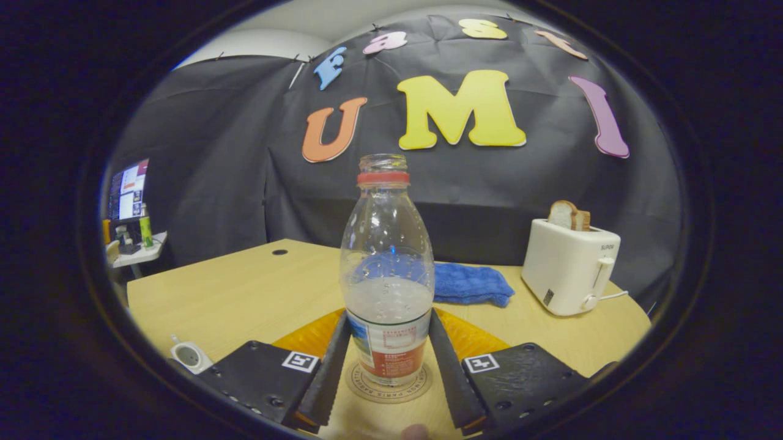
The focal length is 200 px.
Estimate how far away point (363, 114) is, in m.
0.592
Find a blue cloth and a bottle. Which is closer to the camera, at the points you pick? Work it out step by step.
Blue cloth: at (468, 285), depth ≈ 36.2 cm
Bottle: at (387, 263), depth ≈ 10.0 cm
Depths: 10.0 < 36.2
Closer: bottle
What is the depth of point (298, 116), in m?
0.795
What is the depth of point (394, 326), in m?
0.099
